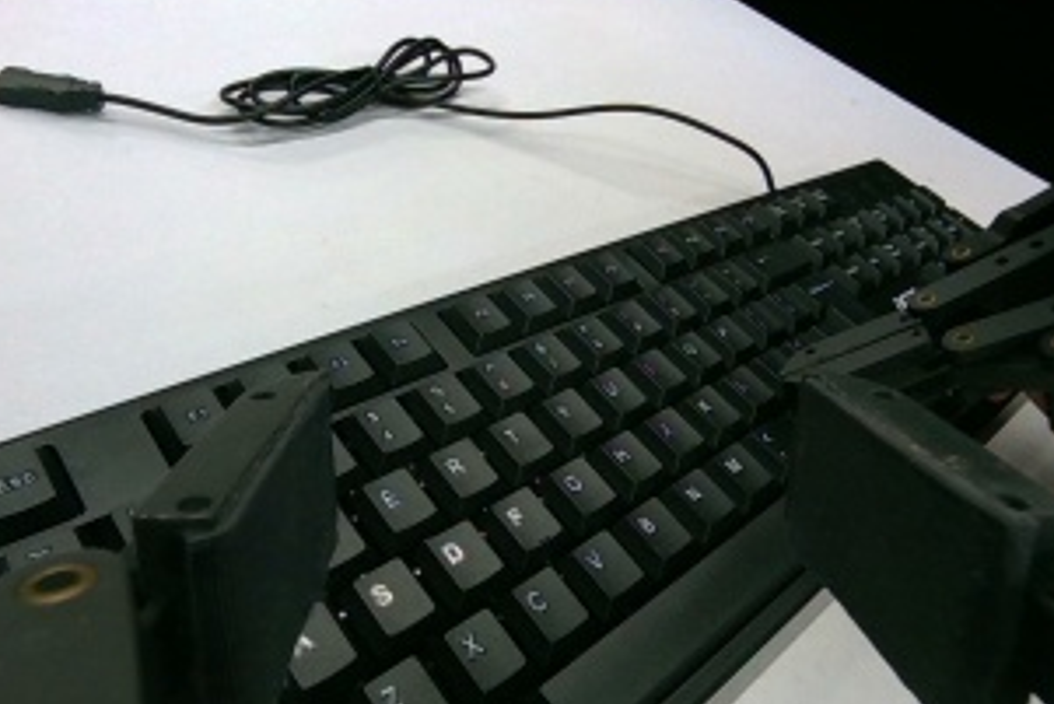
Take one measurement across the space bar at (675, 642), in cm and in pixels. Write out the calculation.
Real size ≈ 1.6 cm
Edge pixels: (645, 606), (695, 665)
Size in the image = √((695 - 645)² + (665 - 606)²) = 77 px
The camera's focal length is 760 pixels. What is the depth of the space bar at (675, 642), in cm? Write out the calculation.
Distance = focal length · real size / size in the image = 760 · 1.6 / 77 = 15.8 cm
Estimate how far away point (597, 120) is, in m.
0.380
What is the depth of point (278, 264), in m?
0.241
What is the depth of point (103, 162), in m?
0.255
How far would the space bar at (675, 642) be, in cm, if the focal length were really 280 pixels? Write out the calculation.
Distance = focal length · real size / size in the image = 280 · 1.6 / 77 = 5.8 cm
